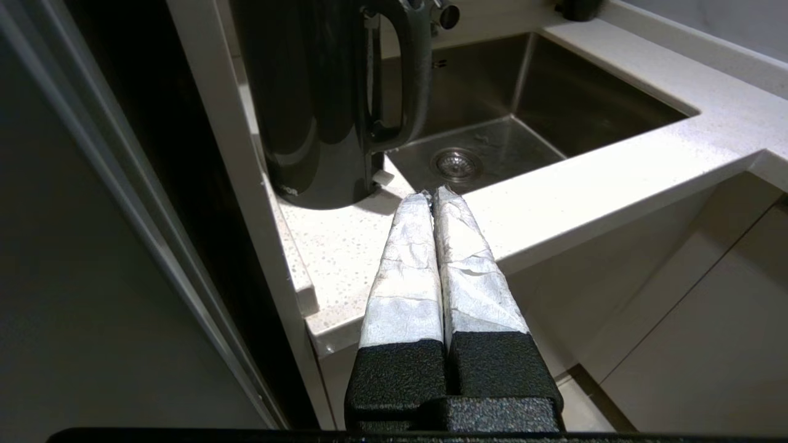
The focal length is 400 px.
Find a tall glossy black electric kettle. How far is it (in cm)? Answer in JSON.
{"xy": [308, 39], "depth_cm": 32.0}
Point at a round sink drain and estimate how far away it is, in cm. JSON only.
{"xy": [458, 165], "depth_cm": 87.3}
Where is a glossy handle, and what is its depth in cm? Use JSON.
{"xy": [417, 80], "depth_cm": 33.3}
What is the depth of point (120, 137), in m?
0.161
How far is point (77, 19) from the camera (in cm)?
15.4
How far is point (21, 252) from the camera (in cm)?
10.9
